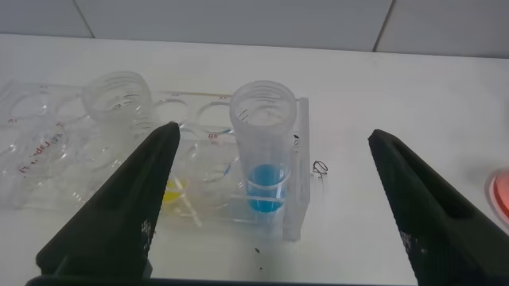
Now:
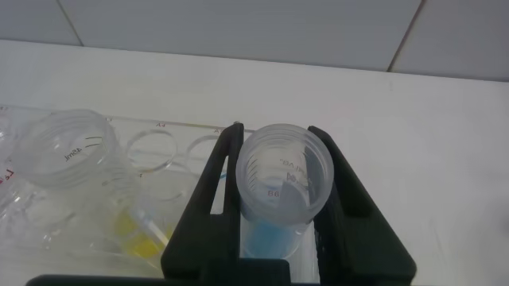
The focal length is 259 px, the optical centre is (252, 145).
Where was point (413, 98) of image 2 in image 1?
[393, 74]
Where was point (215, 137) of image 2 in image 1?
[220, 103]
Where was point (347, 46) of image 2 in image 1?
[336, 28]
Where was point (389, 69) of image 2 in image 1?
[374, 49]
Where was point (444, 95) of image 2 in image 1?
[421, 72]
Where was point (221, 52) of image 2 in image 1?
[225, 34]
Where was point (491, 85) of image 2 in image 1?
[462, 63]
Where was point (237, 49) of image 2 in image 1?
[239, 31]
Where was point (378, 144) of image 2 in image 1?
[360, 110]
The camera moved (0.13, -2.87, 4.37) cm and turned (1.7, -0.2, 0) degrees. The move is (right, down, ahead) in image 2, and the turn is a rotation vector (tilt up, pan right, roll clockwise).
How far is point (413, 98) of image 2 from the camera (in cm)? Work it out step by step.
In image 1: (393, 74)
Lens distortion: small
Corrected for the turn = (393, 74) rotated by (-1.7, 0.2, 0) degrees = (393, 82)
Parallax in x = 393 - 413 = -20 px
Pixels from centre = 393 - 252 = 141 px
Depth = (focal length * move right - pixels from centre * move ahead) / parallax = (259 * 0.13 - 141 * 4.37) / (-20) = (33.67 - 616.17) / (-20) = -582.5 / (-20) = 29.1 cm
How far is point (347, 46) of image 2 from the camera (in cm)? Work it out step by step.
In image 1: (336, 28)
Lens distortion: small
Corrected for the turn = (336, 28) rotated by (-1.7, 0.2, 0) degrees = (336, 37)
Parallax in x = 336 - 347 = -11 px
Pixels from centre = 336 - 252 = 84 px
Depth = (focal length * move right - pixels from centre * move ahead) / parallax = (259 * 0.13 - 84 * 4.37) / (-11) = (33.67 - 367.08) / (-11) = -333.41 / (-11) = 30.3 cm
